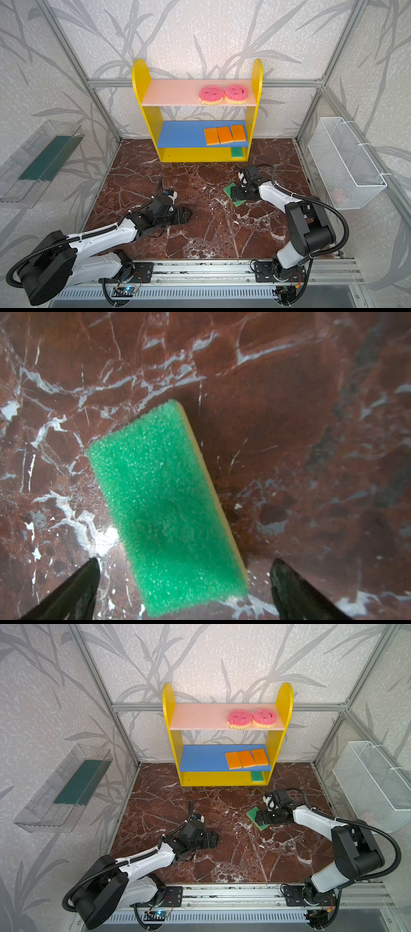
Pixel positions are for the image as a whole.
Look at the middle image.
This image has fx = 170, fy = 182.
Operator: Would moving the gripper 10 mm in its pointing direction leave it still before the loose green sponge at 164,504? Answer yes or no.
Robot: Yes.
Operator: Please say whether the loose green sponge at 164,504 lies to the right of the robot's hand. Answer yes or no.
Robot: No.
